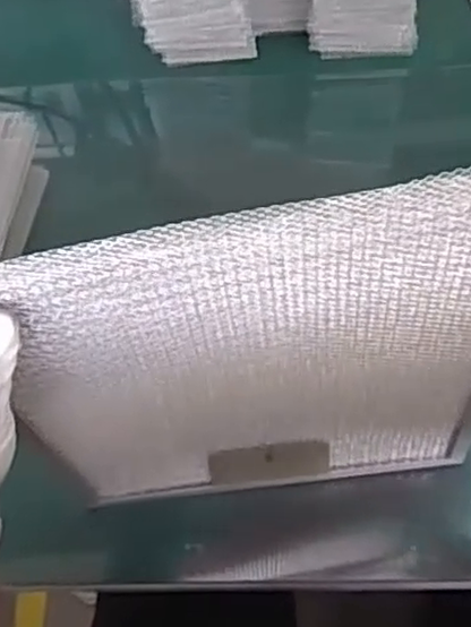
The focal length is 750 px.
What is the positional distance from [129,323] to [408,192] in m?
0.14

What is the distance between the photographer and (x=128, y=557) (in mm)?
780

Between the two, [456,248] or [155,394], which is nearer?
[456,248]

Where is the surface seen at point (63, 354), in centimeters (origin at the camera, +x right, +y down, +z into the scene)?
(-8.3, 1.9, 37.2)

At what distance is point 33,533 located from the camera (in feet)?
2.46

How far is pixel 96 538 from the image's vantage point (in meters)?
0.77

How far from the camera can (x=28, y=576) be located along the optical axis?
76.0 cm

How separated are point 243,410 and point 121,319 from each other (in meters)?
0.14

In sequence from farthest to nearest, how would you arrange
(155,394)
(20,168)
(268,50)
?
1. (268,50)
2. (20,168)
3. (155,394)

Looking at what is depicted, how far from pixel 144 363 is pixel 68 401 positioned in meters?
0.06

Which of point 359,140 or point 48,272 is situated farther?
point 359,140

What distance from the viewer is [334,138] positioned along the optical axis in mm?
894

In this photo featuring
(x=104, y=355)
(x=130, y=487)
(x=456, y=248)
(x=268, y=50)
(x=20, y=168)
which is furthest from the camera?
(x=268, y=50)

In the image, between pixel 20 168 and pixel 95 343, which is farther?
pixel 20 168

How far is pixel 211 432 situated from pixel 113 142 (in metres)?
0.74

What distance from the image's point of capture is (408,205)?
307mm

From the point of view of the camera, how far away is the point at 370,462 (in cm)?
57.4

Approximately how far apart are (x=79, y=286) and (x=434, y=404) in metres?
0.27

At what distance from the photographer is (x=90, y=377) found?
401 millimetres

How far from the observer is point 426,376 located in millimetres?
463

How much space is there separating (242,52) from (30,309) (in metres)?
0.55

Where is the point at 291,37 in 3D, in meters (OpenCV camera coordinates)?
(0.061, -0.299, 0.784)

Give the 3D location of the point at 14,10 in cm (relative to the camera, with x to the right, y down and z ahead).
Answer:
(-30.5, -41.6, 98.4)
